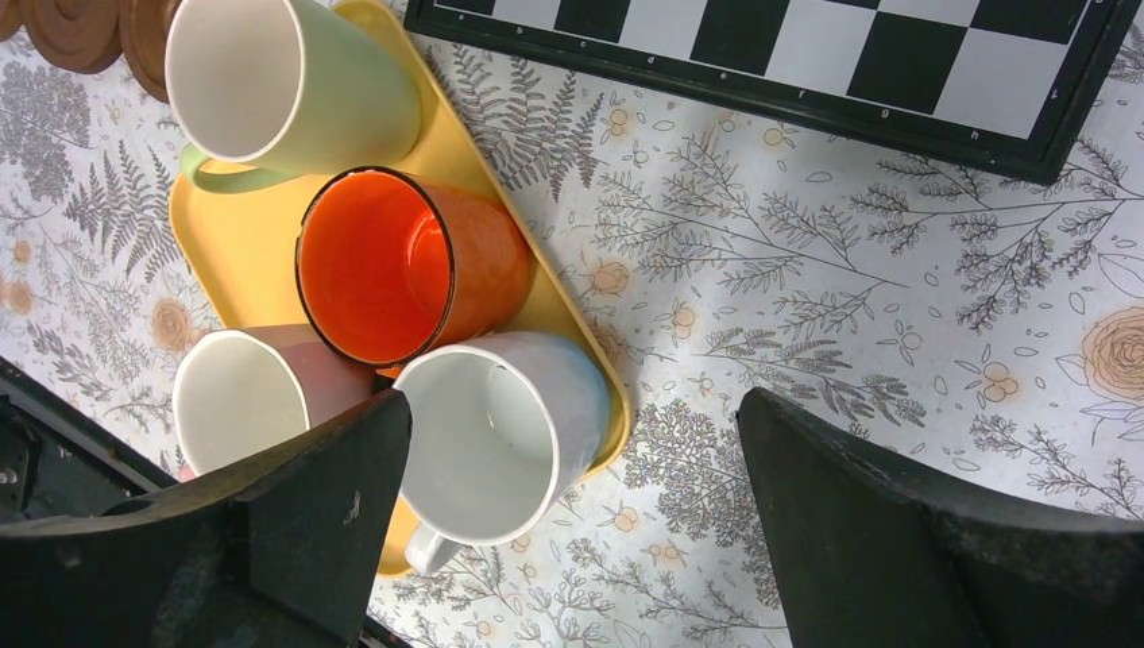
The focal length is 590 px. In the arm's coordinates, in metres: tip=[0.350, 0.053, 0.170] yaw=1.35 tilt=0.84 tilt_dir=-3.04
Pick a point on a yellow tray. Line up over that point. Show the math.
Yellow tray: at (236, 230)
Going straight down, the gripper lands at: (683, 338)
Offset right in the image ≈ -0.302 m
Offset up in the image ≈ 0.066 m
Image right, in the arm's axes = (cos(yaw), sin(yaw)) = (cos(1.35), sin(1.35)) = (0.219, 0.976)
Image up, in the arm's axes = (-sin(yaw), cos(yaw)) = (-0.976, 0.219)
Move = offset right · image right + offset up · image up = -0.302 · (0.219, 0.976) + 0.066 · (-0.976, 0.219) = (-0.131, -0.280) m
New position = tip + move = (0.350, 0.053) + (-0.131, -0.280) = (0.219, -0.227) m
Distance to move = √((-0.131)² + (-0.280)²) = 0.309 m
Lined up already (within 0.02 m)? 0.309 ≥ 0.02, so no
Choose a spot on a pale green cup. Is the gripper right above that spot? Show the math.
Pale green cup: at (255, 100)
Going straight down, the gripper lands at: (683, 338)
Offset right in the image ≈ -0.196 m
Offset up in the image ≈ 0.119 m
Image right, in the arm's axes = (cos(yaw), sin(yaw)) = (cos(1.35), sin(1.35)) = (0.219, 0.976)
Image up, in the arm's axes = (-sin(yaw), cos(yaw)) = (-0.976, 0.219)
Move = offset right · image right + offset up · image up = -0.196 · (0.219, 0.976) + 0.119 · (-0.976, 0.219) = (-0.159, -0.165) m
New position = tip + move = (0.350, 0.053) + (-0.159, -0.165) = (0.191, -0.112) m
Distance to move = √((-0.159)² + (-0.165)²) = 0.229 m
Lined up (within 0.02 m)? 0.229 ≥ 0.02, so no
